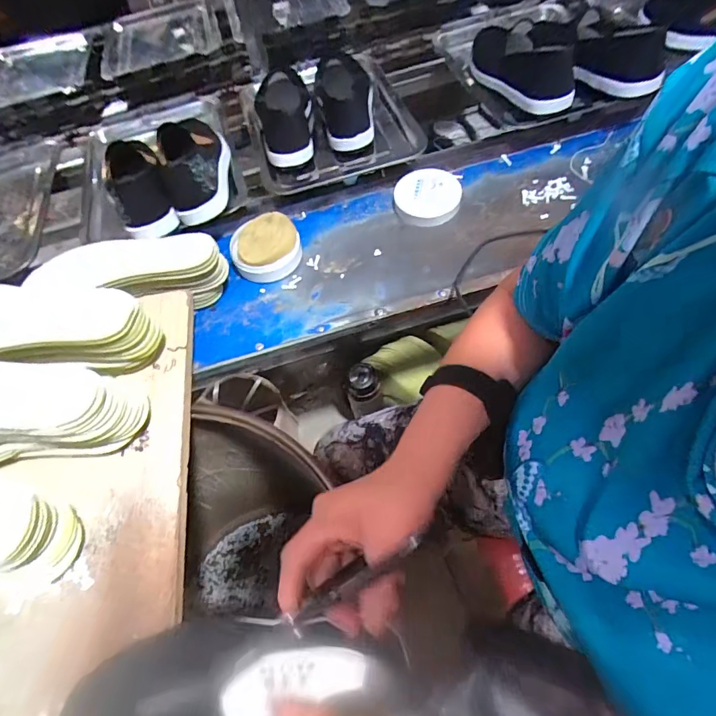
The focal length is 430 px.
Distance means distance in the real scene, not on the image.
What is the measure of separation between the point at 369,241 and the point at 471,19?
24.24 inches

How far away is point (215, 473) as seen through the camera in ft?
2.417

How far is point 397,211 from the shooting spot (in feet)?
2.264

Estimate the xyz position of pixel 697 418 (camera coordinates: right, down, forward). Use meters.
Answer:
(0.152, 0.027, 0.191)

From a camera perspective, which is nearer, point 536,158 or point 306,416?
point 536,158

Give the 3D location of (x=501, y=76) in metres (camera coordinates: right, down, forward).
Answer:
(0.244, -0.479, 0.724)

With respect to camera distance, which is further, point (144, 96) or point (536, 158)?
point (144, 96)

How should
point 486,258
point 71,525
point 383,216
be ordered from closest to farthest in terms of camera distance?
point 71,525 → point 486,258 → point 383,216

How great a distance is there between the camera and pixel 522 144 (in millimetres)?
712

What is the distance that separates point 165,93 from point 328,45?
1.430 feet

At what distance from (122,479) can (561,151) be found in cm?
79.2

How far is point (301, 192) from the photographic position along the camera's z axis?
66.7 centimetres

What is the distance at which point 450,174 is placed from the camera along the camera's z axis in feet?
2.314

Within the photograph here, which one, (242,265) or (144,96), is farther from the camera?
(144,96)

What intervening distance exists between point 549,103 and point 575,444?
610mm

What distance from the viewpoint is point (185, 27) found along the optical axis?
1.385 meters

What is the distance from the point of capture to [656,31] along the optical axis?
0.607 m

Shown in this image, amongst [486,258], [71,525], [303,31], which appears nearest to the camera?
[71,525]

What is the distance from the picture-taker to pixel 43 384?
0.573 m

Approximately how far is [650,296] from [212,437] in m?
0.562

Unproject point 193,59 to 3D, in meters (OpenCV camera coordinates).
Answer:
(-0.387, -0.701, 0.997)

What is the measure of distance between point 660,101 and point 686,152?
0.038 metres

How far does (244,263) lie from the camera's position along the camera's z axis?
628 mm
